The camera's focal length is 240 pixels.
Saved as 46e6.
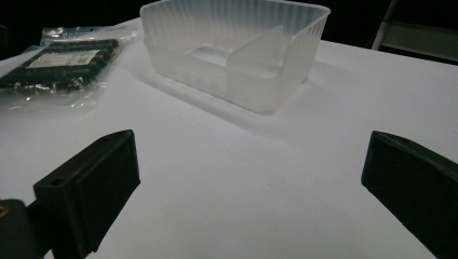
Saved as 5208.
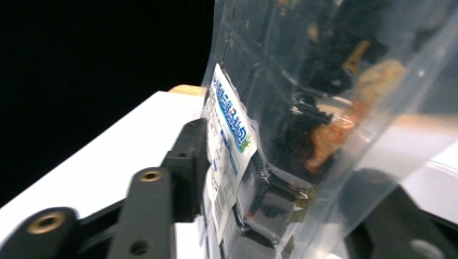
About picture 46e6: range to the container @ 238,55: 27.8 cm
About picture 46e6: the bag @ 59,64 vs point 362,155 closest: point 362,155
